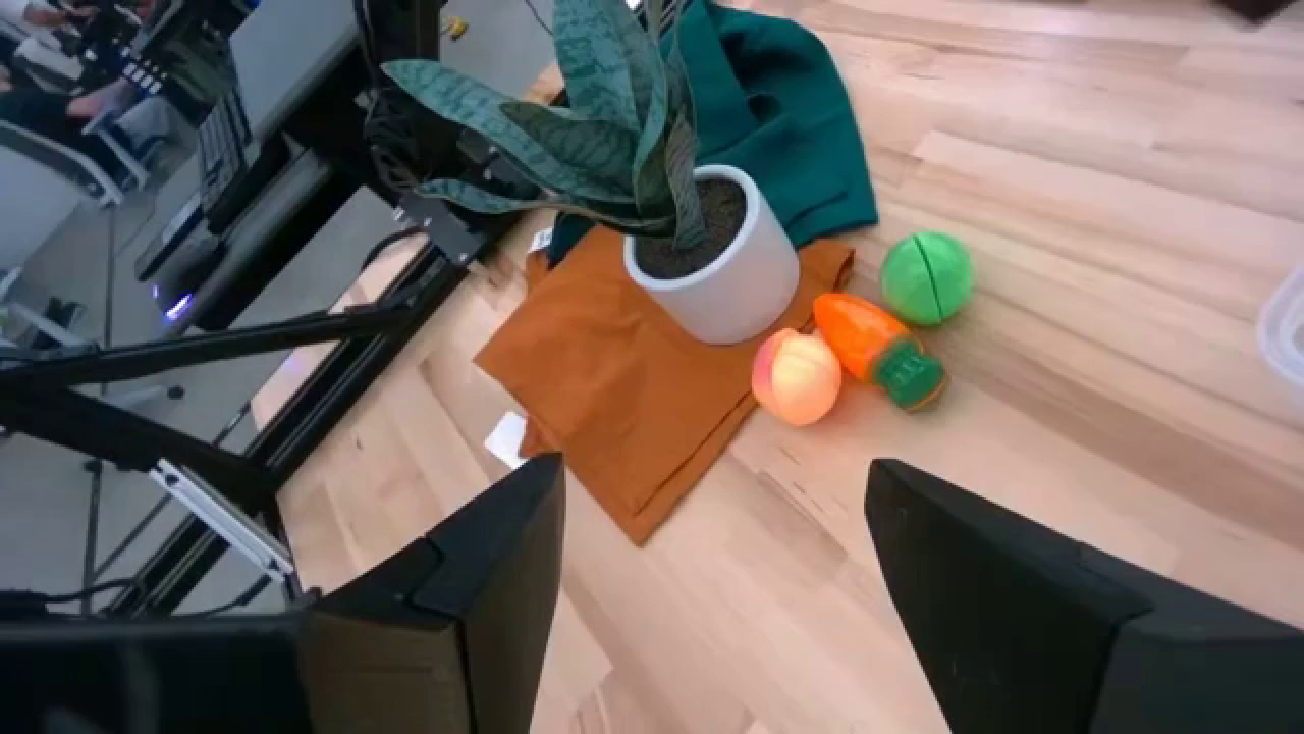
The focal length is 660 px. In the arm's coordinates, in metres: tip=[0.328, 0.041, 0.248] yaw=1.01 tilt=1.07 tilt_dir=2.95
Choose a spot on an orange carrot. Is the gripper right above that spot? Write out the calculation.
Orange carrot: at (873, 335)
Spot straight below the gripper: (993, 690)
Gap right in the image ≈ -0.008 m
Gap up in the image ≈ 0.171 m
Image right, in the arm's axes = (cos(yaw), sin(yaw)) = (cos(1.01), sin(1.01)) = (0.532, 0.847)
Image up, in the arm's axes = (-sin(yaw), cos(yaw)) = (-0.847, 0.532)
Move = gap right × image right + gap up × image up = -0.008 × (0.532, 0.847) + 0.171 × (-0.847, 0.532) = (-0.149, 0.084) m
Target = tip + move = (0.328, 0.041) + (-0.149, 0.084) = (0.179, 0.125) m
Length of the move = √((-0.149)² + 0.084²) = 0.171 m
Lined up (within 0.02 m)? 0.171 ≥ 0.02, so no
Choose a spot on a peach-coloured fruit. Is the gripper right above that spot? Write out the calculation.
Peach-coloured fruit: at (793, 378)
Spot straight below the gripper: (993, 690)
Gap right in the image ≈ -0.053 m
Gap up in the image ≈ 0.154 m
Image right, in the arm's axes = (cos(yaw), sin(yaw)) = (cos(1.01), sin(1.01)) = (0.532, 0.847)
Image up, in the arm's axes = (-sin(yaw), cos(yaw)) = (-0.847, 0.532)
Move = gap right × image right + gap up × image up = -0.053 × (0.532, 0.847) + 0.154 × (-0.847, 0.532) = (-0.159, 0.037) m
Target = tip + move = (0.328, 0.041) + (-0.159, 0.037) = (0.169, 0.078) m
Length of the move = √((-0.159)² + 0.037²) = 0.163 m
Lined up (within 0.02 m)? 0.163 ≥ 0.02, so no
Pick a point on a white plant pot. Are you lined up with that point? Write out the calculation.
White plant pot: at (712, 257)
Spot straight below the gripper: (993, 690)
Gap right in the image ≈ -0.082 m
Gap up in the image ≈ 0.236 m
Image right, in the arm's axes = (cos(yaw), sin(yaw)) = (cos(1.01), sin(1.01)) = (0.532, 0.847)
Image up, in the arm's axes = (-sin(yaw), cos(yaw)) = (-0.847, 0.532)
Move = gap right × image right + gap up × image up = -0.082 × (0.532, 0.847) + 0.236 × (-0.847, 0.532) = (-0.244, 0.056) m
Target = tip + move = (0.328, 0.041) + (-0.244, 0.056) = (0.084, 0.097) m
Length of the move = √((-0.244)² + 0.056²) = 0.250 m
Lined up (within 0.02 m)? 0.250 ≥ 0.02, so no
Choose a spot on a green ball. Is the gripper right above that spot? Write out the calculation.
Green ball: at (928, 276)
Spot straight below the gripper: (993, 690)
Gap right in the image ≈ 0.027 m, ignoring height (the point only appears left of the landing spot because of the viewpoint)
Gap up in the image ≈ 0.193 m
Image right, in the arm's axes = (cos(yaw), sin(yaw)) = (cos(1.01), sin(1.01)) = (0.532, 0.847)
Image up, in the arm's axes = (-sin(yaw), cos(yaw)) = (-0.847, 0.532)
Move = gap right × image right + gap up × image up = 0.027 × (0.532, 0.847) + 0.193 × (-0.847, 0.532) = (-0.149, 0.126) m
Target = tip + move = (0.328, 0.041) + (-0.149, 0.126) = (0.179, 0.167) m
Length of the move = √((-0.149)² + 0.126²) = 0.195 m
Lined up (within 0.02 m)? 0.195 ≥ 0.02, so no
